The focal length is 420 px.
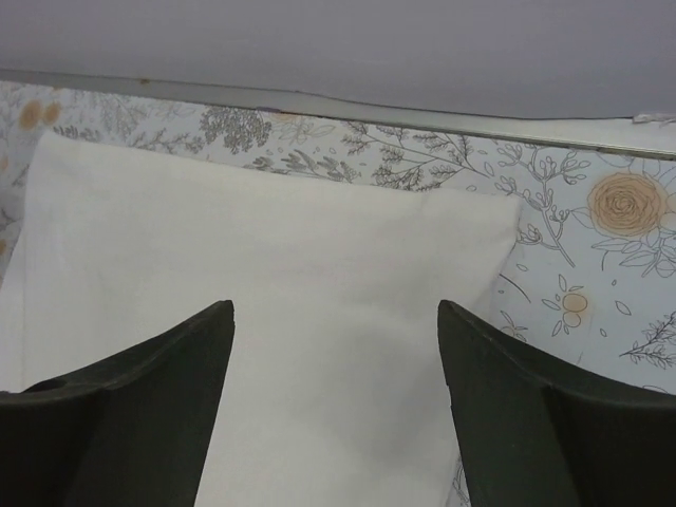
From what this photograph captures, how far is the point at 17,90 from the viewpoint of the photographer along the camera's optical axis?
1.681ft

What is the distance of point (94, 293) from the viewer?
38.9cm

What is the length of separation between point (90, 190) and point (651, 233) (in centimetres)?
47.5

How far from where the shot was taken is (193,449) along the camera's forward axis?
0.356 feet

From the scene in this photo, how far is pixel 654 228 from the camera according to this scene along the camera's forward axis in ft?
0.768

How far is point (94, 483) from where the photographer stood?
6.8cm

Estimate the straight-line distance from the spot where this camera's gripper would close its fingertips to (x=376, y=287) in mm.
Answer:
141

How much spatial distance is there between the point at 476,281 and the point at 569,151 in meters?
0.100

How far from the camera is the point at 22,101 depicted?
503mm

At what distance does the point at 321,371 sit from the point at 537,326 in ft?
0.469

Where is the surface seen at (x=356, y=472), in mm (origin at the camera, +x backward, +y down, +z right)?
(-268, 139, 12)

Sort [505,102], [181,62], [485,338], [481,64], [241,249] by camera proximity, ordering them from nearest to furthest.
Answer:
[485,338] → [481,64] → [505,102] → [241,249] → [181,62]

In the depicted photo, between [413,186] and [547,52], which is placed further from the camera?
[413,186]

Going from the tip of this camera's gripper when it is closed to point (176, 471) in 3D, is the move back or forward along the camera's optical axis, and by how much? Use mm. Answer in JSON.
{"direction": "back", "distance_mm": 52}

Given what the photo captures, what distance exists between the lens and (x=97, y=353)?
0.371 m

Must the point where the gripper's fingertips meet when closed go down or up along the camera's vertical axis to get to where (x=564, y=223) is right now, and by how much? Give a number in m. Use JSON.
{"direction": "up", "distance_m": 0.040}

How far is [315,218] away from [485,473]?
0.238m

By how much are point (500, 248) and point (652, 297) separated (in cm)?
8.4

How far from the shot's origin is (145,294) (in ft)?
1.198

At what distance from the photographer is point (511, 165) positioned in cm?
27.1

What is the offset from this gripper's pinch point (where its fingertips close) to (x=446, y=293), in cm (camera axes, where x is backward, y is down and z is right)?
(-12.1, 0.4, 7.1)

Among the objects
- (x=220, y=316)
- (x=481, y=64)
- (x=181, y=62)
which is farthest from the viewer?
(x=181, y=62)

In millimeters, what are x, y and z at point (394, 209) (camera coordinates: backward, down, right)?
(-295, -34, 40)

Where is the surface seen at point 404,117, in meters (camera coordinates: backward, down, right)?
(-0.316, -0.107, 0.050)

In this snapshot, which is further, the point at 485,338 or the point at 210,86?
the point at 210,86

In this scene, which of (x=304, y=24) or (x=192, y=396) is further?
(x=304, y=24)
